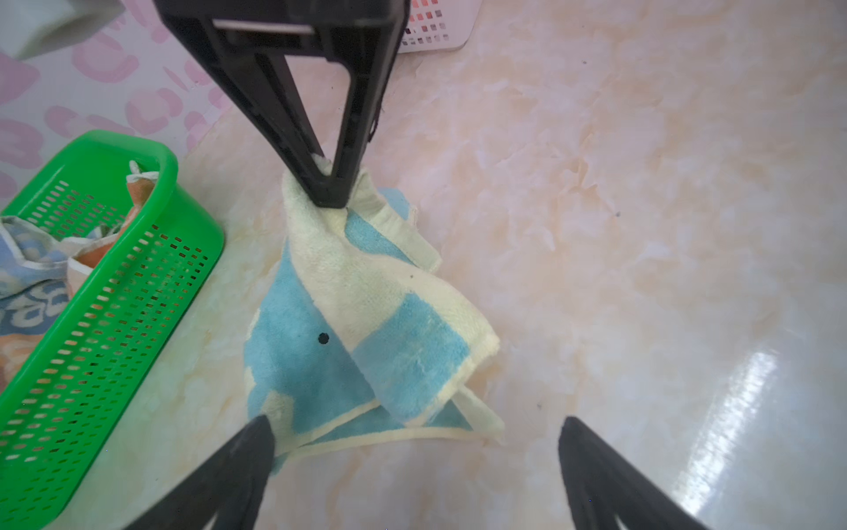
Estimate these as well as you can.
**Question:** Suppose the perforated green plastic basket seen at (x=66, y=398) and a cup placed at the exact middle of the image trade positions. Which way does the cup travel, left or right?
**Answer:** left

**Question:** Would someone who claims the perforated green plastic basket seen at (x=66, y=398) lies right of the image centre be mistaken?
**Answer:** yes

